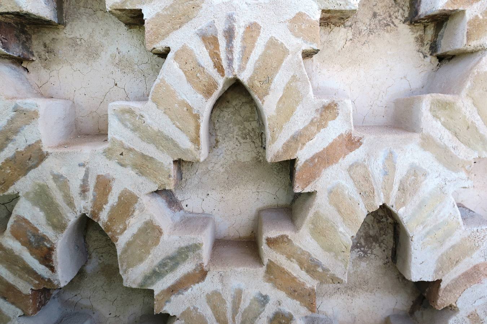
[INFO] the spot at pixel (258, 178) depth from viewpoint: 98.5 cm
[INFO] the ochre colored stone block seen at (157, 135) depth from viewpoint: 82.8 cm
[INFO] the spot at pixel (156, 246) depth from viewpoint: 88.1 cm
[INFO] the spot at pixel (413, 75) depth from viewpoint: 95.6 cm
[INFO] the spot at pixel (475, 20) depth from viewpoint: 82.5 cm
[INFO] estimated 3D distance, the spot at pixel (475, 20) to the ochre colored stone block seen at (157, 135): 82.6 cm
